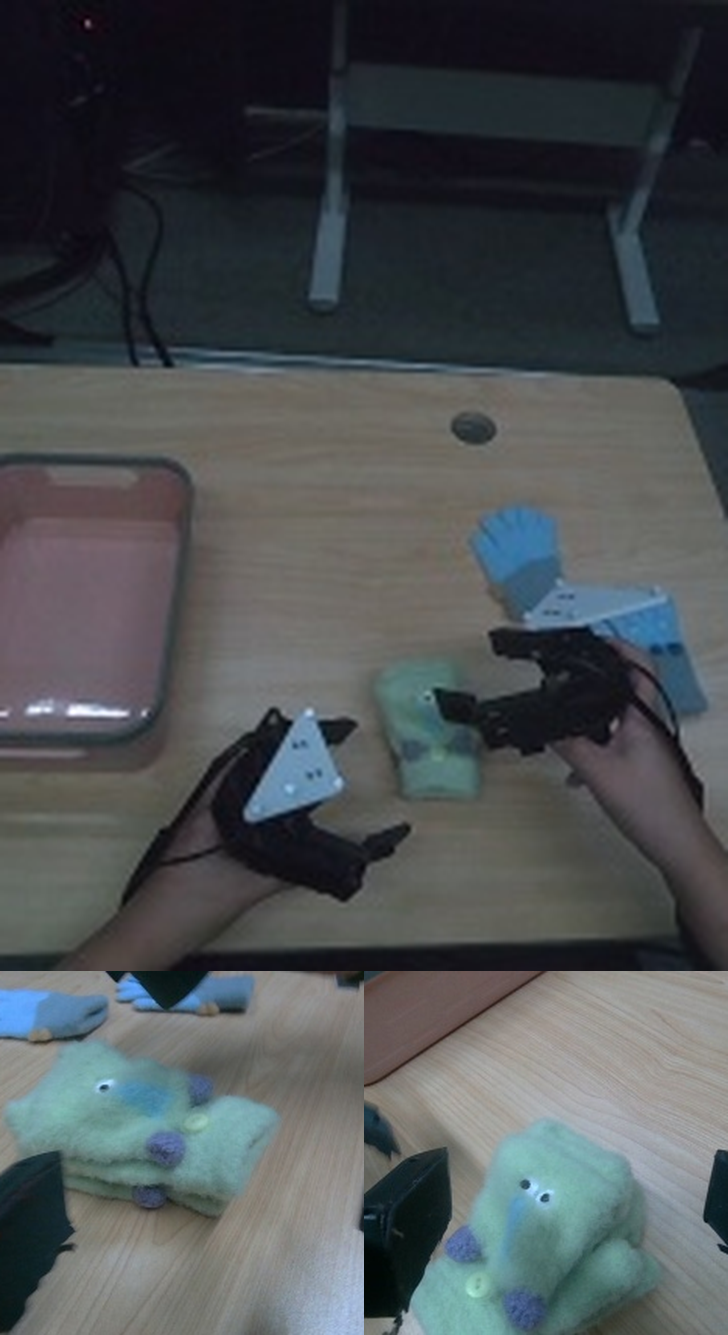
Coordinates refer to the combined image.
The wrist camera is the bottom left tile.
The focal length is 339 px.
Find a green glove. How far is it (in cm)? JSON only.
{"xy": [139, 1127], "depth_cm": 14.5}
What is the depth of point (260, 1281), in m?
0.137
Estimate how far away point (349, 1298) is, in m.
0.131
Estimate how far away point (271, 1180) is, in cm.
17.3
